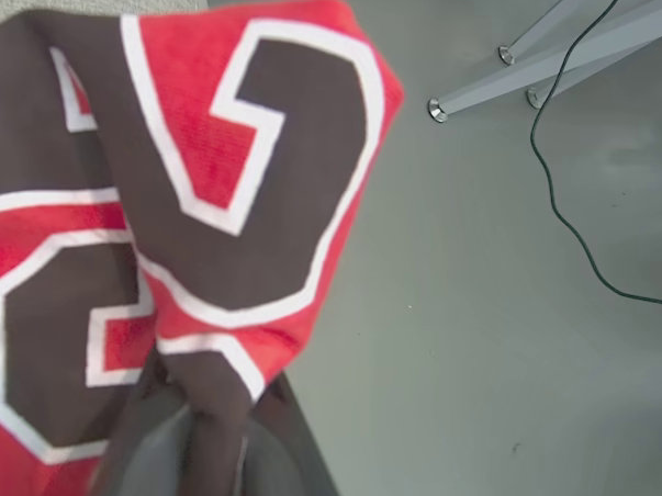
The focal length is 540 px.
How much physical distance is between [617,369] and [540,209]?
0.31 metres

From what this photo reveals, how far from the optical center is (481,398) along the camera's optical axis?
0.88 meters

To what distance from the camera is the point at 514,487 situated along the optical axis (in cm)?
86.5

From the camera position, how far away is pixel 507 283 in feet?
3.23

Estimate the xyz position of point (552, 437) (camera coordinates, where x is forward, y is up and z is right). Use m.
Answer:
(0.943, -0.300, 0.340)

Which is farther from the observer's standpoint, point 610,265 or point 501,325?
point 610,265

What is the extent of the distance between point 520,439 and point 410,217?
37.7cm

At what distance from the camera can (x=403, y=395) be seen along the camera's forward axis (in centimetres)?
79.2

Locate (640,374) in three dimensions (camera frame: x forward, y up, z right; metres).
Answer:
(1.093, -0.226, 0.533)

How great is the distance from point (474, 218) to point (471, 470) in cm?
38.9

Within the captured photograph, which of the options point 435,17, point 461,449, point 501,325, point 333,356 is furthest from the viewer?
point 435,17

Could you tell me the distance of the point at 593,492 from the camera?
37.60 inches

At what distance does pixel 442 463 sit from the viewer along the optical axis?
31.69 inches

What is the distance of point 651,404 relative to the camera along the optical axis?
3.548 ft

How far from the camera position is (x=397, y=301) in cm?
82.4

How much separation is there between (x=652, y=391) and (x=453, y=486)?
49.1 cm

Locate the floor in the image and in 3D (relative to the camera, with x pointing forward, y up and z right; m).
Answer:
(458,315), at (0.890, -0.104, 0.186)

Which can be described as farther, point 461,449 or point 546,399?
point 546,399
